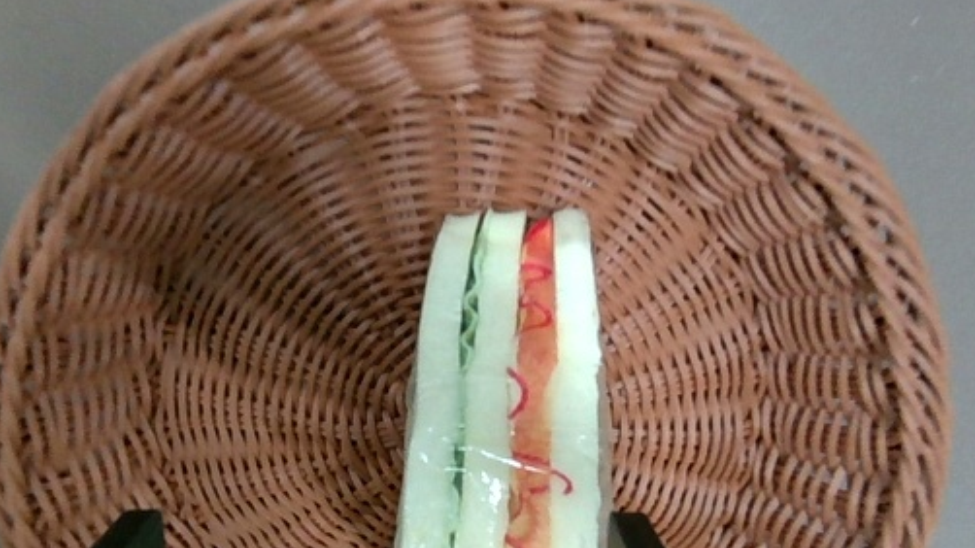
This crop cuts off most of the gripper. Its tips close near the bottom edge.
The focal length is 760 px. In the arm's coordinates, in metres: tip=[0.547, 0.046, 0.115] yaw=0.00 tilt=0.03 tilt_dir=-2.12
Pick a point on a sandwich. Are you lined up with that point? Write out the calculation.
Sandwich: pixel (500, 486)
Going straight down, the gripper lands at: (402, 458)
Offset right in the picture ≈ 0.025 m
Offset up in the picture ≈ -0.003 m
Picture right, in the arm's axes = (cos(yaw), sin(yaw)) = (cos(0.00), sin(0.00)) = (1.000, 0.000)
Picture up, in the arm's axes = (-sin(yaw), cos(yaw)) = (0.000, 1.000)
Move = offset right * picture right + offset up * picture up = 0.025 * (1.000, 0.000) + (-0.003) * (0.000, 1.000) = (0.025, -0.003) m
Target = tip + move = (0.547, 0.046) + (0.025, -0.003) = (0.572, 0.043) m
Length of the move = sqrt(0.025^2 + (-0.003)^2) = 0.025 m
Lined up (within 0.02 m)? 0.025 >= 0.02, so no
